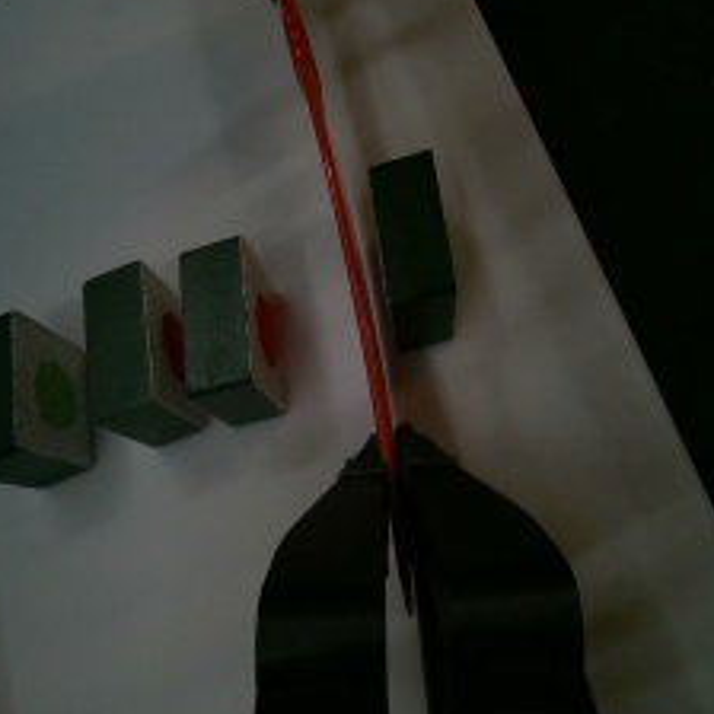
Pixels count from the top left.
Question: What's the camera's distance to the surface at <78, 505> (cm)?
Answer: Approximately 16.7 cm.

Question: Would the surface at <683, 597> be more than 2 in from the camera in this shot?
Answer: Yep.

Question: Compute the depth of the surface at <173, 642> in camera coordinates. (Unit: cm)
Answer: Its depth is about 15.0 cm.

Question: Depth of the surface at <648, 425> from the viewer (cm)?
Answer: About 13.9 cm.

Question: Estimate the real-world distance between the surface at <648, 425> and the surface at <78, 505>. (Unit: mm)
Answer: 182 mm or so.

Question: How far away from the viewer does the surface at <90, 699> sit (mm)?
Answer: It's about 150 mm away.

